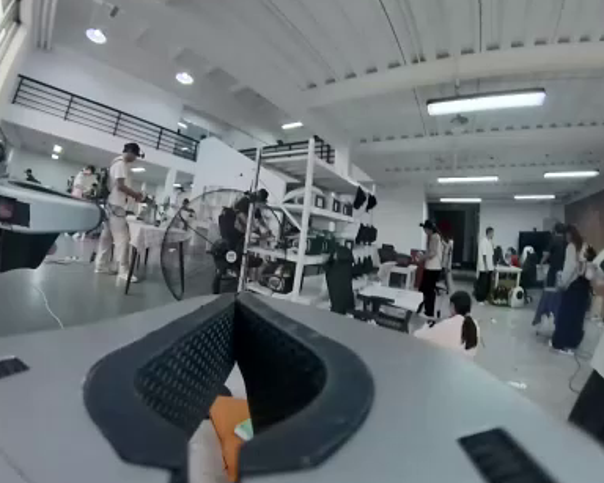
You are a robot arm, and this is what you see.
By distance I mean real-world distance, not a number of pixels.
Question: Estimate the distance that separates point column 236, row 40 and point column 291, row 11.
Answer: 0.59 m.

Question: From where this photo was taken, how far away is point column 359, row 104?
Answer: 2.95 m.

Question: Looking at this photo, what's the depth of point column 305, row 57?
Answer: 2.00 m.

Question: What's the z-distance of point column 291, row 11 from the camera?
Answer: 1.38 m.

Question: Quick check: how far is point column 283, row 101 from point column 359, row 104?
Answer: 1.15 m.

